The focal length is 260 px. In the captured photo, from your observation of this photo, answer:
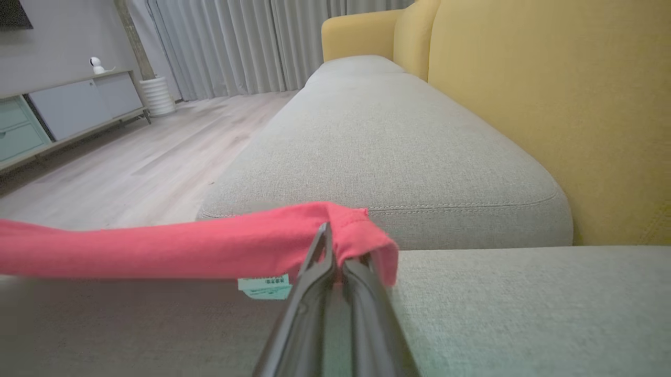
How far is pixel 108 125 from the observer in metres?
2.039

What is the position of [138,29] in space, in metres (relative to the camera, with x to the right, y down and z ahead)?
(-2.141, -1.952, 2.675)

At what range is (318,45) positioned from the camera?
2958 mm

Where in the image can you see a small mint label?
[264,284]

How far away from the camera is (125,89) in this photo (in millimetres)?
2187

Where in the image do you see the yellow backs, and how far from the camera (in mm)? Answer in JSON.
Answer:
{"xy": [550, 104], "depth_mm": 400}

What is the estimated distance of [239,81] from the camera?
3250 millimetres

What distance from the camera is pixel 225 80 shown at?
3245mm

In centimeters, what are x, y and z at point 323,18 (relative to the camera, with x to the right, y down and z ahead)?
(-13.7, -210.7, 280.8)

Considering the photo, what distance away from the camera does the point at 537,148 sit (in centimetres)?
42.9

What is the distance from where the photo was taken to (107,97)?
200.7 cm

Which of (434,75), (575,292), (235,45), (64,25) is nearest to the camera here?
(575,292)

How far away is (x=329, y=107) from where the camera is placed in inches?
25.98

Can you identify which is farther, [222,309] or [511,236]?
[511,236]

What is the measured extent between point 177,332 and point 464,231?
31.0 cm

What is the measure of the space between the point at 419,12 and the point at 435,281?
1.472 metres

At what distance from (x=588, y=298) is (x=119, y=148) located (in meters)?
2.529

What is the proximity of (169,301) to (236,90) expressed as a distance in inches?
145.87

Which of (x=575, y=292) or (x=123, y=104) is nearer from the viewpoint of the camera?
(x=575, y=292)
